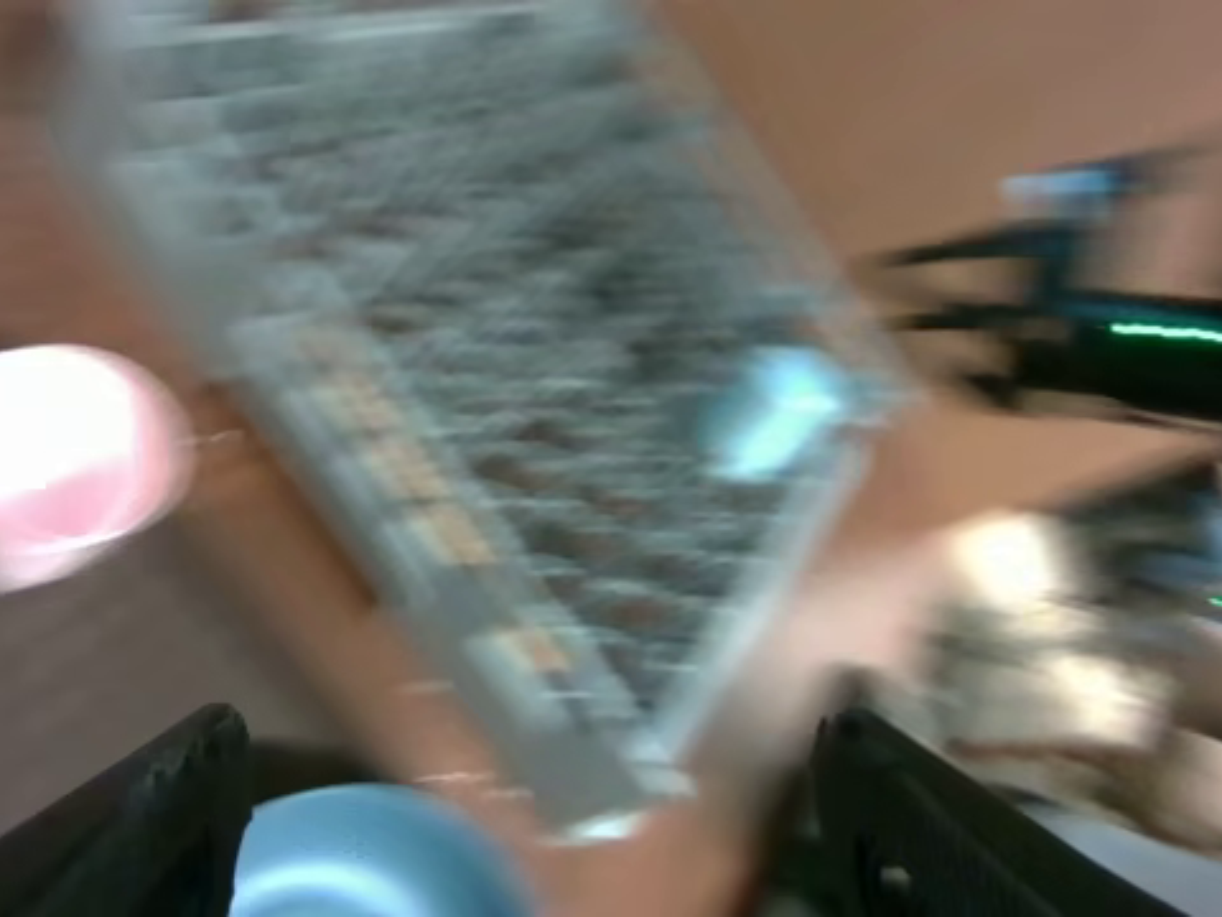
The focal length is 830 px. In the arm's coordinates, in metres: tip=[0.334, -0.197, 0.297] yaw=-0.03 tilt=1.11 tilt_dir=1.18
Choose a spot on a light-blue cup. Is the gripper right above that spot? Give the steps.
Light-blue cup: at (362, 849)
Going straight down, the gripper lands at: (64, 886)
Gap right in the image ~ 0.111 m
Gap up in the image ~ 0.019 m
Image right, in the arm's axes = (cos(yaw), sin(yaw)) = (cos(-0.03), sin(-0.03)) = (1.000, -0.030)
Image up, in the arm's axes = (-sin(yaw), cos(yaw)) = (0.030, 1.000)
Move = gap right * image right + gap up * image up = 0.111 * (1.000, -0.030) + 0.019 * (0.030, 1.000) = (0.112, 0.016) m
Target = tip + move = (0.334, -0.197) + (0.112, 0.016) = (0.446, -0.181) m
Length of the move = sqrt(0.112**2 + 0.016**2) = 0.113 m
Lined up (within 0.02 m)? 0.113 >= 0.02, so no
